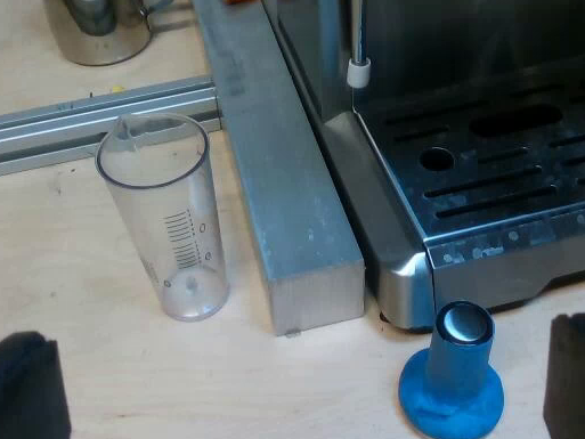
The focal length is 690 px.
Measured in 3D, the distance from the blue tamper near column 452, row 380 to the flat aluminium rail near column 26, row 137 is 32.8cm.
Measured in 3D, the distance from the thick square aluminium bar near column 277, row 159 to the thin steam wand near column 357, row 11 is 9.4cm.
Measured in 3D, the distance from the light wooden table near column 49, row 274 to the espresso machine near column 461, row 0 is 29.2cm.
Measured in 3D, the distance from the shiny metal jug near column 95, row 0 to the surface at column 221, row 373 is 32.1cm.
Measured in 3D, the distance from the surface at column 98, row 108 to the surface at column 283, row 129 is 14.7cm.
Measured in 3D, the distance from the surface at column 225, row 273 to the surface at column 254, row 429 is 8.9cm.
